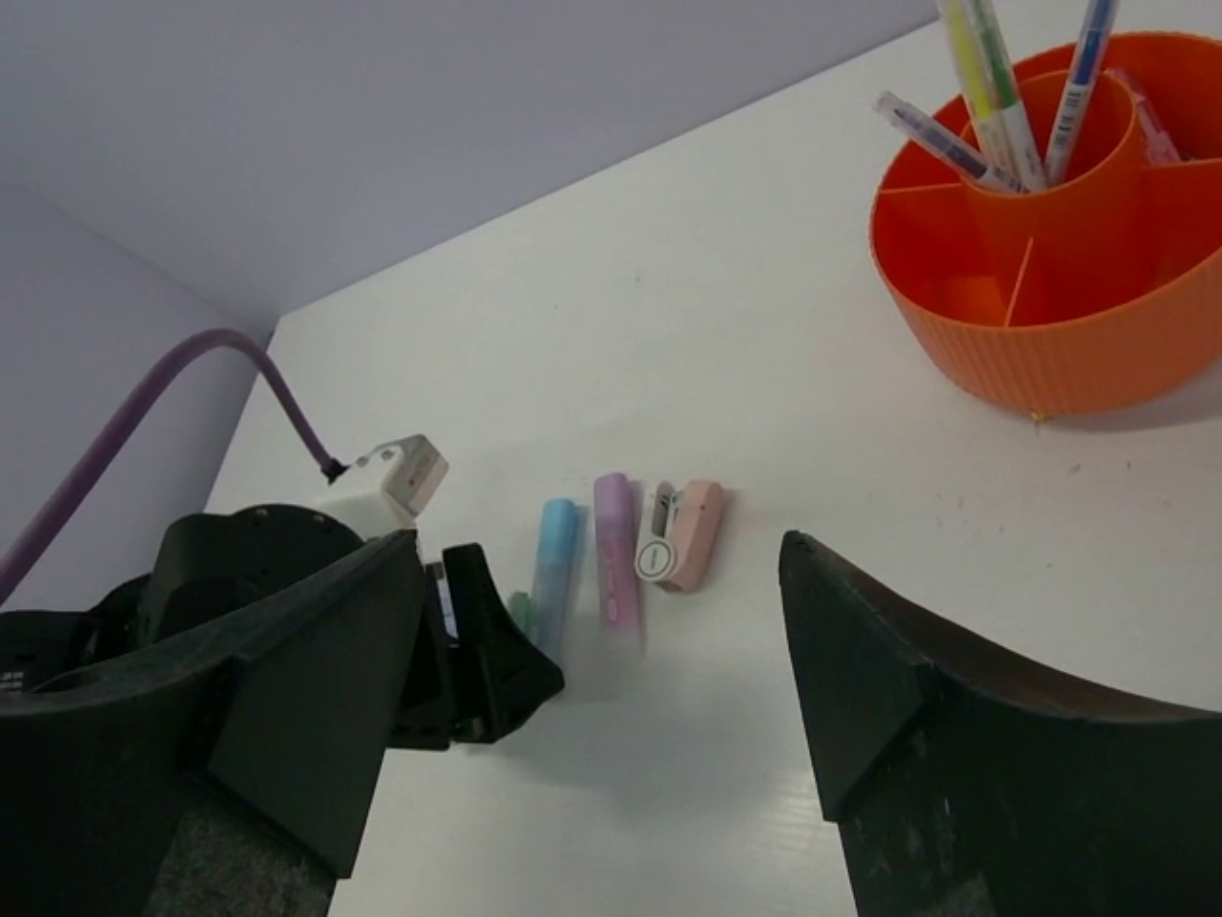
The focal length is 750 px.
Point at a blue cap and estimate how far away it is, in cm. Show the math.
Position in the image: (558, 530)
Opposite edges: (554, 562), (562, 500)
Apparent size = sqrt((562 - 554)^2 + (562 - 500)^2) = 63 px
True size: about 4.1 cm
Distance = focal length * true size / apparent size = 750 * 4.1 / 63 = 48.8 cm
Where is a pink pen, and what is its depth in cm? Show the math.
Position in the image: (613, 491)
Opposite edges: (613, 474), (619, 627)
Apparent size = sqrt((619 - 613)^2 + (627 - 474)^2) = 153 px
True size: about 9.6 cm
Distance = focal length * true size / apparent size = 750 * 9.6 / 153 = 47.1 cm
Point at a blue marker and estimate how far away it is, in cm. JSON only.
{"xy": [1096, 29], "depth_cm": 25.8}
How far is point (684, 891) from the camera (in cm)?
35.4
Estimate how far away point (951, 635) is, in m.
0.092
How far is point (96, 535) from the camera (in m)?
0.790
